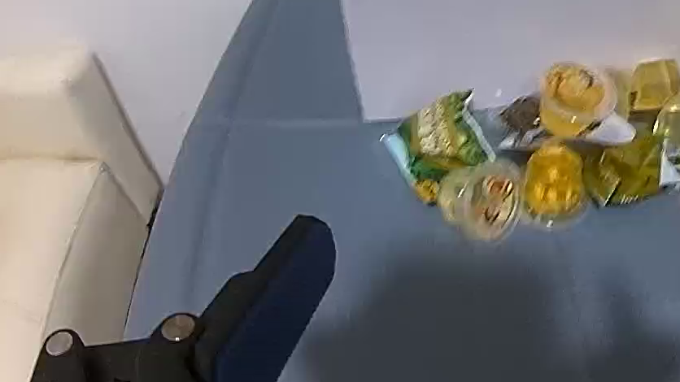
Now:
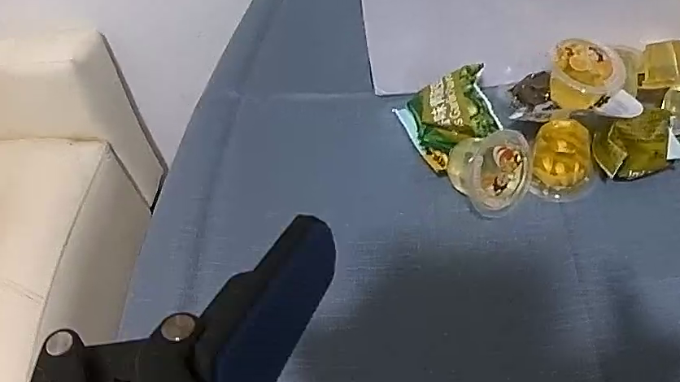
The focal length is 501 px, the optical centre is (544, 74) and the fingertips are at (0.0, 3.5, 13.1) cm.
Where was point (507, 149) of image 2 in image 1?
[498, 179]
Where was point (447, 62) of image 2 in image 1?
[437, 88]
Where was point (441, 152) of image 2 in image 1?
[431, 181]
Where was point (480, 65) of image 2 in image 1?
[469, 91]
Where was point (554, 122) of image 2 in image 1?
[545, 150]
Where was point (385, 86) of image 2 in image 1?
[373, 112]
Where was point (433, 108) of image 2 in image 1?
[422, 137]
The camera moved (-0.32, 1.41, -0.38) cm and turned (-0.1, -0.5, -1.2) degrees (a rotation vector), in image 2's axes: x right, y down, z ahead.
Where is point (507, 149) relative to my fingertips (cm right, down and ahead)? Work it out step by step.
In image 1: (498, 179)
Lens distortion: small
Without the rotation = (498, 179) rotated by (0.1, 0.5, 1.2) degrees = (500, 177)
Shift in y = 177 − 149 = 28 px
Pixels from centre = 177 − 74 = 103 px
Depth = (focal length × move down − pixels from centre × move ahead) ÷ shift = (501 × 1.41 − 103 × (-0.38)) ÷ 28 = (706.41 − (-39.14)) ÷ 28 = 745.55 ÷ 28 = 26.6 cm
Right of the camera = (x − centre x) × depth ÷ focal length = (507 − 544) × 26.6 ÷ 501 = -2.0 cm
Down from the camera = (y − centre y) × depth ÷ focal length = (149 − 74) × 26.6 ÷ 501 = 4.0 cm
Offset = (right, down, depth) − fingertips = (-2.0, 4.0, 26.6) − (0.0, 3.5, 13.1) = (-2.0, 0.5, 13.5) cm
Would the fingertips close on that exact spot? no
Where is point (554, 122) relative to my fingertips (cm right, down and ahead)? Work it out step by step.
In image 1: (545, 150)
Lens distortion: small
Without the rotation = (545, 150) rotated by (0.1, 0.5, 1.2) degrees = (548, 149)
Shift in y = 149 − 122 = 27 px
Pixels from centre = 149 − 74 = 75 px
Depth = (focal length × move down − pixels from centre × move ahead) ÷ shift = (501 × 1.41 − 75 × (-0.38)) ÷ 27 = (706.41 − (-28.5)) ÷ 27 = 734.91 ÷ 27 = 27.2 cm
Right of the camera = (x − centre x) × depth ÷ focal length = (554 − 544) × 27.2 ÷ 501 = 0.5 cm
Down from the camera = (y − centre y) × depth ÷ focal length = (122 − 74) × 27.2 ÷ 501 = 2.6 cm
Offset = (right, down, depth) − fingertips = (0.5, 2.6, 27.2) − (0.0, 3.5, 13.1) = (0.5, -0.9, 14.1) cm
Would the fingertips close on that exact spot? no
